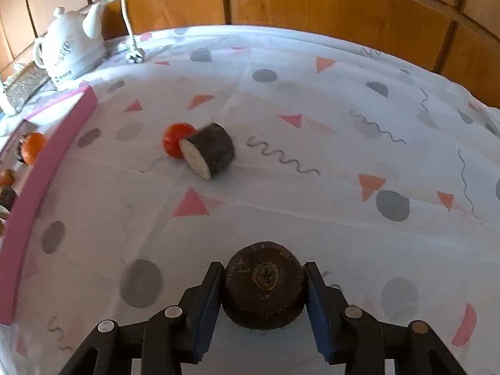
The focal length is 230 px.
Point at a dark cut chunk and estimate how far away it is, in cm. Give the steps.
Position in the image: (211, 152)
Edges: (195, 131), (223, 171)
Size in pixels = sqrt((223 - 195)^2 + (171 - 131)^2) = 49 px
True size ≈ 3.5 cm
Distance = focal length * true size / size in pixels = 230 * 3.5 / 49 = 16.4 cm
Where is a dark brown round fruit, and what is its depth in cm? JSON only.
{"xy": [264, 294], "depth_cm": 9.8}
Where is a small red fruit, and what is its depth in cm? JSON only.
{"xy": [175, 137], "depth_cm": 16.6}
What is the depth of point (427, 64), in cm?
27.0
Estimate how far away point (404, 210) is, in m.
0.157
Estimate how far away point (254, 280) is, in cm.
10.2
